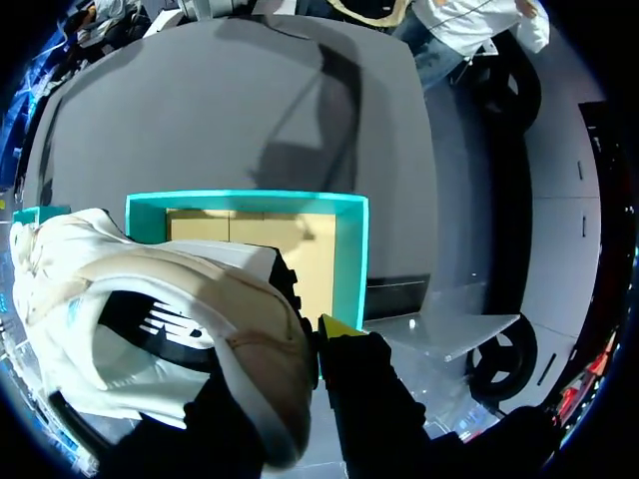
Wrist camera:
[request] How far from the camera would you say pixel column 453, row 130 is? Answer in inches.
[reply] 55.6 in.
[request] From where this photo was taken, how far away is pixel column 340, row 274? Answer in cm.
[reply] 39.8 cm.
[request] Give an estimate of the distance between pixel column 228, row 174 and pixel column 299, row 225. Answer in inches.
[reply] 7.0 in.
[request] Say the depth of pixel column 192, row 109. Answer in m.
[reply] 0.356 m.
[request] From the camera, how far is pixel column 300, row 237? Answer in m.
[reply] 0.421 m.
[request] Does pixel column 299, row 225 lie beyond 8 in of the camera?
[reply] Yes.
